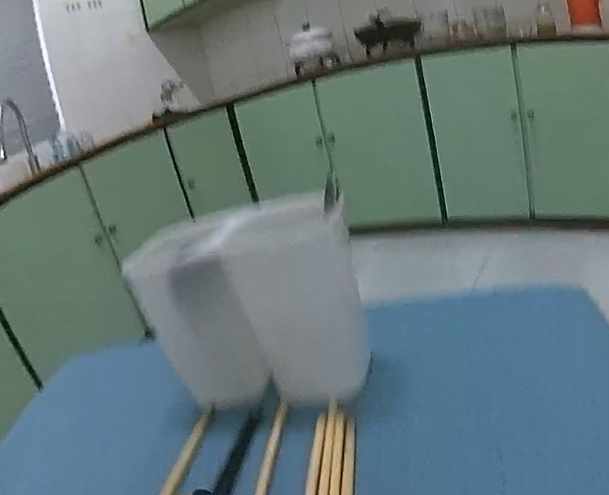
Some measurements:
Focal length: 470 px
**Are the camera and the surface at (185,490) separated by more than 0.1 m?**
yes

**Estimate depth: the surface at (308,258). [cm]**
26.6 cm

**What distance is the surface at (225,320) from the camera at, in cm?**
30.6 cm

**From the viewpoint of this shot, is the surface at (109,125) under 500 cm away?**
yes

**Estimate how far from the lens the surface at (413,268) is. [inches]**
66.6 in

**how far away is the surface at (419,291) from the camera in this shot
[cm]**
152.0 cm

